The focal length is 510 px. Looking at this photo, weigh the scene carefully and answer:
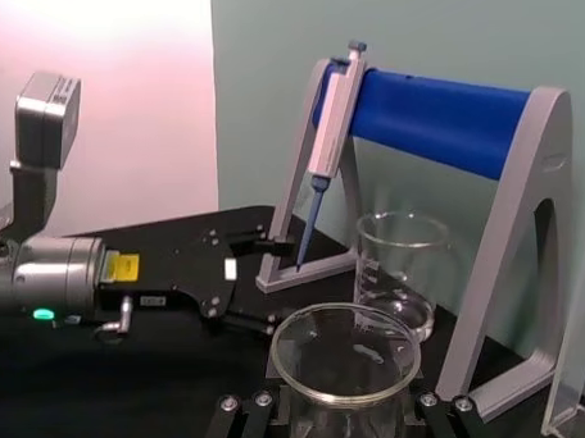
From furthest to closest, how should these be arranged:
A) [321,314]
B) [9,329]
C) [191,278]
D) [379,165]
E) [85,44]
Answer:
[85,44], [379,165], [9,329], [191,278], [321,314]

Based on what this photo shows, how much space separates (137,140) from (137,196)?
12.6cm

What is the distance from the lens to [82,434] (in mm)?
404

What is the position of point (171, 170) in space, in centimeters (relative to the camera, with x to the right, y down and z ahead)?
(-26.6, -10.7, 112.4)

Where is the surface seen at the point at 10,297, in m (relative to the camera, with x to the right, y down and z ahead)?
(-0.189, 0.053, 0.349)

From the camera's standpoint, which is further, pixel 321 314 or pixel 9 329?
pixel 9 329

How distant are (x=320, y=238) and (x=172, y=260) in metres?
0.411

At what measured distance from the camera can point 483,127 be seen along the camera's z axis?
38.6 centimetres

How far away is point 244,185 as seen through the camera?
1.049 m

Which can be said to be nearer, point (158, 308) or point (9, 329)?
point (158, 308)

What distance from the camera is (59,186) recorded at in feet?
3.385

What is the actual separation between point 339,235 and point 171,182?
1.670 feet

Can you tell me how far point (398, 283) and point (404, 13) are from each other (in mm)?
314

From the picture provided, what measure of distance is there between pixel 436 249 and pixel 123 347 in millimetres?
320

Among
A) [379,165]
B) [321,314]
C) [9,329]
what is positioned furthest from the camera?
[379,165]

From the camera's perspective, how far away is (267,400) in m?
0.149

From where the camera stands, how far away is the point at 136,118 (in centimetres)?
104.8

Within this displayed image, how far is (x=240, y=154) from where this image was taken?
3.414 ft

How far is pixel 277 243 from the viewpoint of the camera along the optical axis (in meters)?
0.428

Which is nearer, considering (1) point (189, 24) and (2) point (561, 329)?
(2) point (561, 329)

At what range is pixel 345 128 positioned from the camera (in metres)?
0.509

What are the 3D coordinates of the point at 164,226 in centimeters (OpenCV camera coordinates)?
(-19.8, 1.0, 79.9)

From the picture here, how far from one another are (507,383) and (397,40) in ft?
1.297
